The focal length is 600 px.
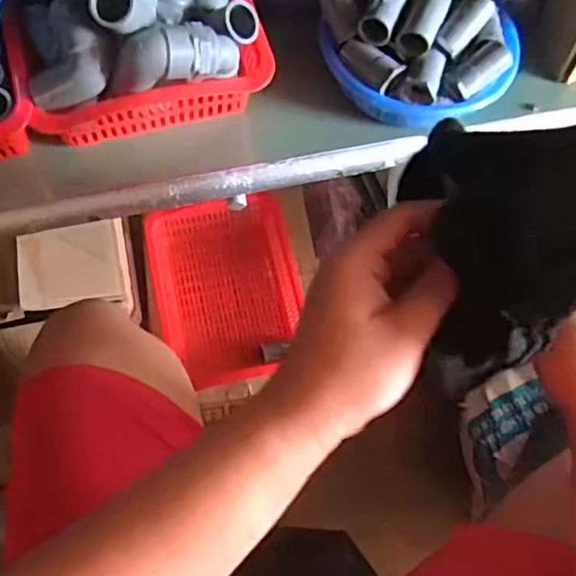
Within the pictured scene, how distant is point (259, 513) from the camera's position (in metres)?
0.32

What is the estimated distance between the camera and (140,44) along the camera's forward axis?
1.394ft

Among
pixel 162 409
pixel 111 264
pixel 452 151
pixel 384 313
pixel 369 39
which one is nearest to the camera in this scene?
pixel 384 313

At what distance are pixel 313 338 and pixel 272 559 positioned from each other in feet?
0.82

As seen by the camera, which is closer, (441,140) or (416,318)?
(416,318)

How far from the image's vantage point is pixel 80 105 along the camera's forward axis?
473 millimetres

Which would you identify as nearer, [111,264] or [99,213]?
[99,213]

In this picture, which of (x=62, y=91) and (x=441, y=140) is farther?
(x=62, y=91)

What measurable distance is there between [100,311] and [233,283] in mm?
326

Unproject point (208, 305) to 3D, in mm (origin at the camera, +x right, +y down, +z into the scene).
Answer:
(-123, 26, 916)

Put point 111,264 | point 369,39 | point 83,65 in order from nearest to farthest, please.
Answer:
point 83,65 → point 369,39 → point 111,264

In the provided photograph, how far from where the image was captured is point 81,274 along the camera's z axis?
0.80 m

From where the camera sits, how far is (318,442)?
31.9 cm

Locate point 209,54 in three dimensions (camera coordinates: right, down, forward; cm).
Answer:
(-5.9, -17.3, 44.2)

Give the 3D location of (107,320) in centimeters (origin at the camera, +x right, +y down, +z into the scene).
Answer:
(-18.7, 3.3, 61.3)

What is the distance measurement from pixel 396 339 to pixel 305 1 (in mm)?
382

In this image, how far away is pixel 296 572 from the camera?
47.5cm

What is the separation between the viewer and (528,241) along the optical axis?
0.30 meters

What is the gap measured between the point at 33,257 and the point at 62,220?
1.109 ft

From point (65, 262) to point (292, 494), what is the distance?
0.59m

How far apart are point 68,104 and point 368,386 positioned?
0.33 metres

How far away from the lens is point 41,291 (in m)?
0.77

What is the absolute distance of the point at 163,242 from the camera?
897 millimetres
